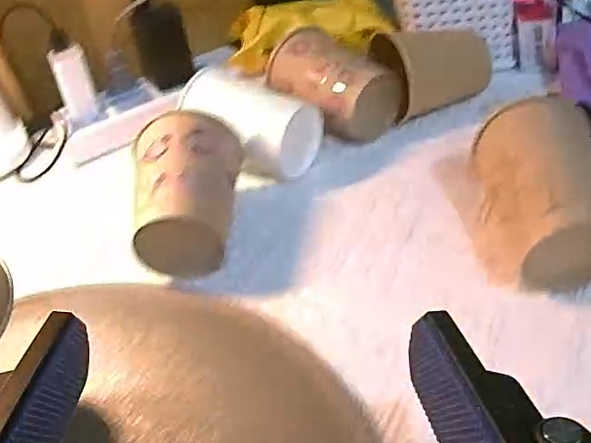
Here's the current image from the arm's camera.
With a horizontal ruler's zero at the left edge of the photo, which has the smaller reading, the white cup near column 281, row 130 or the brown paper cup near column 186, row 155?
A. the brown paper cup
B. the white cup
A.
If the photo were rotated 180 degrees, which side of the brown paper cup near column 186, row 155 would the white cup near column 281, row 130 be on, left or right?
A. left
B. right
A.
